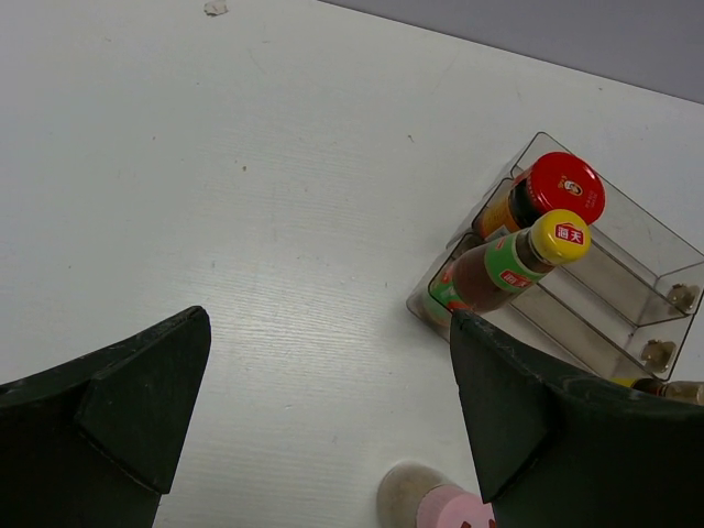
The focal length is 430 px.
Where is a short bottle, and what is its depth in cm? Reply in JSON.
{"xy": [495, 272], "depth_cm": 30.1}
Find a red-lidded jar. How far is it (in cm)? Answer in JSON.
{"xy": [558, 182], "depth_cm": 33.7}
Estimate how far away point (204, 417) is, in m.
0.357
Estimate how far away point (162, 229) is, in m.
0.398
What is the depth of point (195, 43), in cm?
46.7
